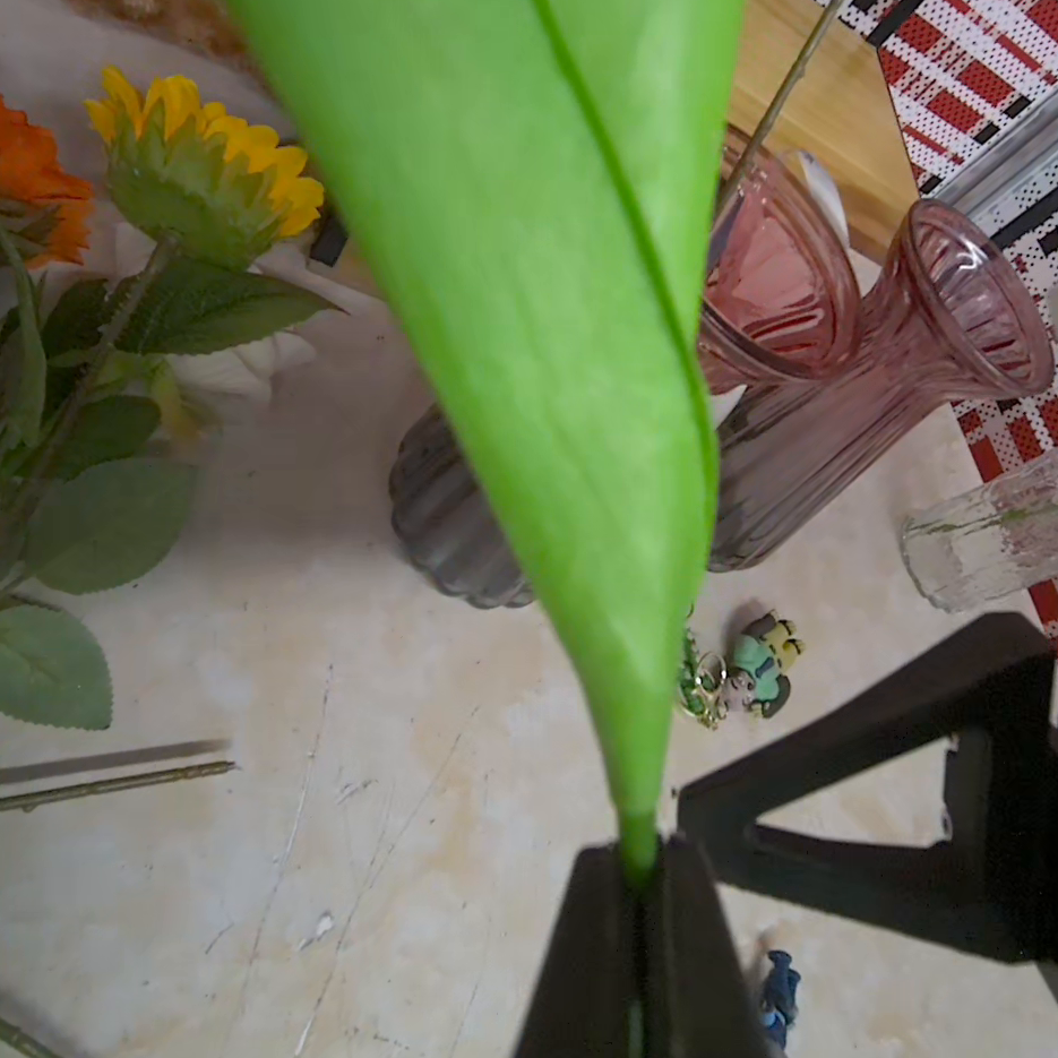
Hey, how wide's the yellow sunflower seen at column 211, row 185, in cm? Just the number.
5.5
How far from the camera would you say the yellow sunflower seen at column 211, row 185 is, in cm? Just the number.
29.2
